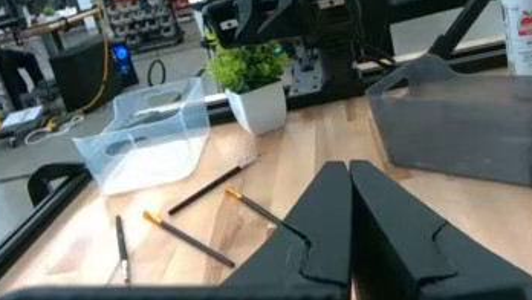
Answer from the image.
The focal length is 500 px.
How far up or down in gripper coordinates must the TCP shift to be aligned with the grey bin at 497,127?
Down by 0.124 meters
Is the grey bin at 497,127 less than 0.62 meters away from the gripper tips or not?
Yes
